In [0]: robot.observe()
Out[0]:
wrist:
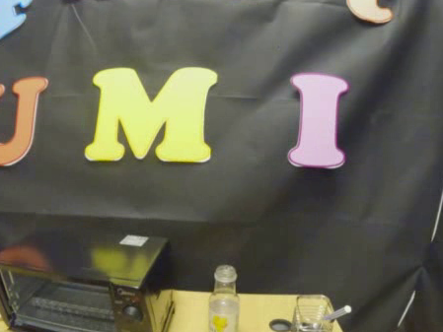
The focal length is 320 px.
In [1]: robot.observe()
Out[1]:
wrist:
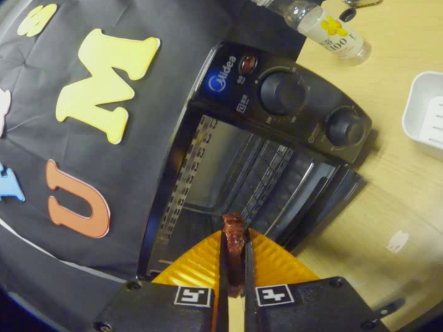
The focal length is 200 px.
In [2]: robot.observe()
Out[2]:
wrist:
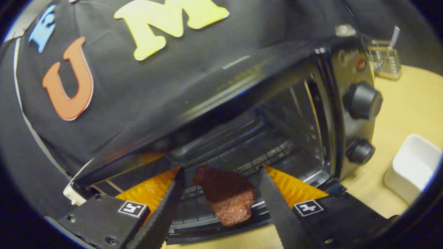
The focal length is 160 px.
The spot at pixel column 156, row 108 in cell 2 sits 46 cm from the camera.
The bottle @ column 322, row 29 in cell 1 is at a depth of 18 cm.
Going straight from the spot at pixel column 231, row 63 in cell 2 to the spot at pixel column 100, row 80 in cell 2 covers 46 cm.
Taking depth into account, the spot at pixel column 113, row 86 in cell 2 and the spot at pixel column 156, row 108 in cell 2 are 19 cm apart.
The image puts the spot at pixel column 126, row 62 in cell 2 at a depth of 40 cm.
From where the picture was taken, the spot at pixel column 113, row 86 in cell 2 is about 42 cm away.
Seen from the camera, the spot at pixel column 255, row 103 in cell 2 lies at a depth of 8 cm.
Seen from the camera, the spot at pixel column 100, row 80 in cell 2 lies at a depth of 40 cm.
